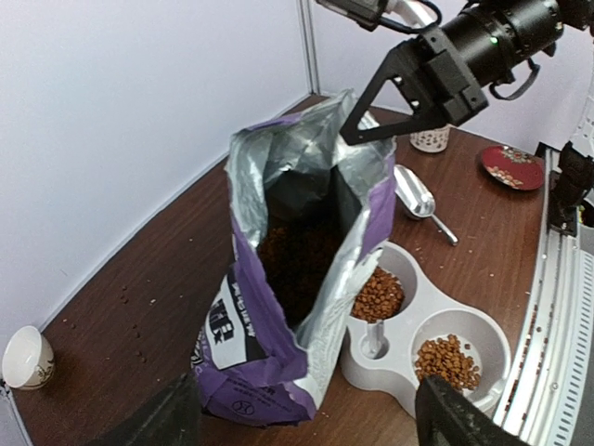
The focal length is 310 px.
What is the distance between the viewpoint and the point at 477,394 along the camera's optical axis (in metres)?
0.311

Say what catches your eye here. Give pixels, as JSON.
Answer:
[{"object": "pet food", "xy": [288, 268]}]

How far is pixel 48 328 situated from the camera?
46.0cm

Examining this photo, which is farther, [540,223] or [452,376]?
[540,223]

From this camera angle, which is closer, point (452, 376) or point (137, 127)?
point (452, 376)

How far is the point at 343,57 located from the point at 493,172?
549 mm

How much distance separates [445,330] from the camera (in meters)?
0.376

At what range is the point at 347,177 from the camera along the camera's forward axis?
0.239 meters

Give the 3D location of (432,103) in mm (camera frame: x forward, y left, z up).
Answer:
(194, -89, 90)

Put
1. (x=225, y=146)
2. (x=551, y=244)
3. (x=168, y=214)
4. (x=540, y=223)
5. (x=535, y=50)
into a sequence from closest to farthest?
(x=535, y=50) → (x=551, y=244) → (x=540, y=223) → (x=168, y=214) → (x=225, y=146)

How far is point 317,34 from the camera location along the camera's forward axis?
0.817 meters

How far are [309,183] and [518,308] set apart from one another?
36.7 cm

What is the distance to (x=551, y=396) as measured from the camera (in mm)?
289

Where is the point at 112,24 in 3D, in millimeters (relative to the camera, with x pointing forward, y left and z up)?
(406, 349, 376)

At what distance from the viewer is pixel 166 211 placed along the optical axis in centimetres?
63.3

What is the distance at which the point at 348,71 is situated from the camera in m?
0.855

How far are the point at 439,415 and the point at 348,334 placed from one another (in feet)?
0.976

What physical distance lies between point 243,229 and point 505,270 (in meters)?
0.460
